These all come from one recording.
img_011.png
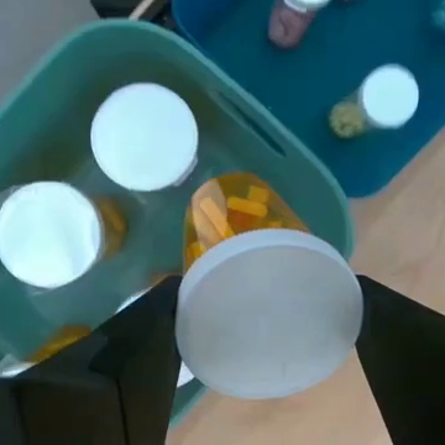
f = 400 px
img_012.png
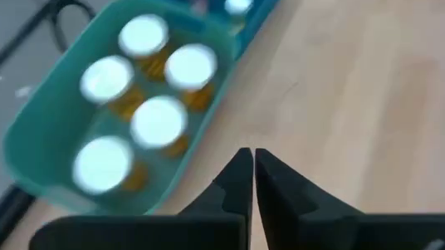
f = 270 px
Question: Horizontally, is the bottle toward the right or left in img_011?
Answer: right

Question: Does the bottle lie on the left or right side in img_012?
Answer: left

